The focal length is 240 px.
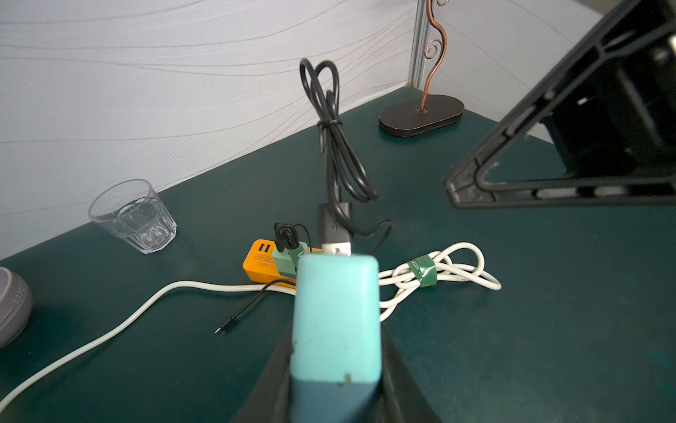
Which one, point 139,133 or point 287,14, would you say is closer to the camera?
point 139,133

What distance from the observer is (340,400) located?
0.067 metres

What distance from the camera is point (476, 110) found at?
2.129 ft

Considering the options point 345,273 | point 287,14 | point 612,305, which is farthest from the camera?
point 287,14

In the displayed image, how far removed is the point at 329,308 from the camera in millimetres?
74

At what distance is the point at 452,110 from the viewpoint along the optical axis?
0.563m

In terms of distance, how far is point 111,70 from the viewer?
341 millimetres

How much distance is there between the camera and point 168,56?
0.373 m

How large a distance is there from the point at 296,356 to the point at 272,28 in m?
0.535

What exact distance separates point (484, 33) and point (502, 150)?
64.8cm

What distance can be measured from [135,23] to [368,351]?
0.481 meters

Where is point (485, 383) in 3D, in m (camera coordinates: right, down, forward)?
(0.156, 0.173, 0.244)

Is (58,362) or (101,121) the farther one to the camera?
(101,121)

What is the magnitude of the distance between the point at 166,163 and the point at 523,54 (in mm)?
780

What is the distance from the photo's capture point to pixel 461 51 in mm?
624

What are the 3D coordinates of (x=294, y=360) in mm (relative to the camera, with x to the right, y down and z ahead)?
(-12, 44, 71)

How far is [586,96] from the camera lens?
0.101 metres

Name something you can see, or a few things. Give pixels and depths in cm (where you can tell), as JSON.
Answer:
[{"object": "teal charger block", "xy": [337, 311], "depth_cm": 7.3}, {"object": "black cable", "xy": [332, 147]}]
